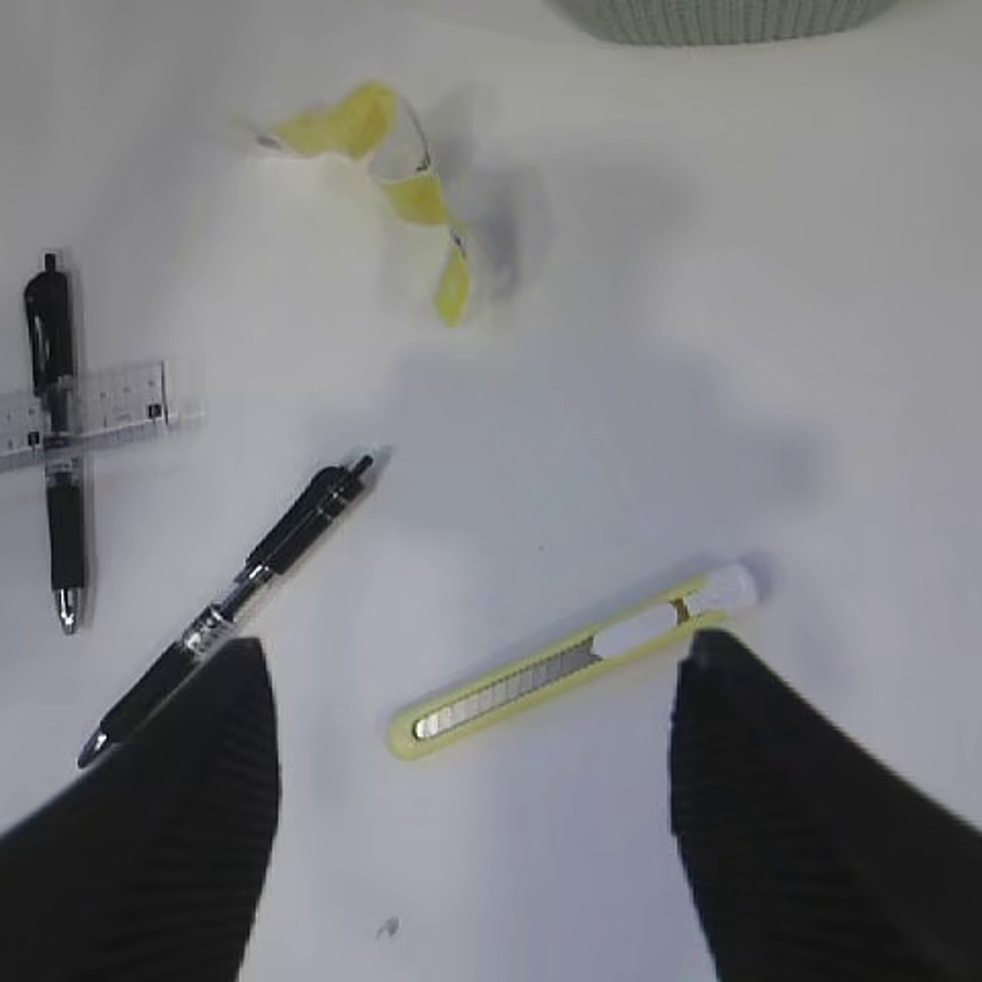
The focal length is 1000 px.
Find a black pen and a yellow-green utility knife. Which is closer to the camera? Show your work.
Black pen: at (228, 608), depth ≈ 34.9 cm
Yellow-green utility knife: at (575, 663), depth ≈ 31.5 cm
Comparison: 31.5 < 34.9
Answer: yellow-green utility knife
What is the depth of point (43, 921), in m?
0.066
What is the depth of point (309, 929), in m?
0.329
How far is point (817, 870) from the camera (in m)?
0.077
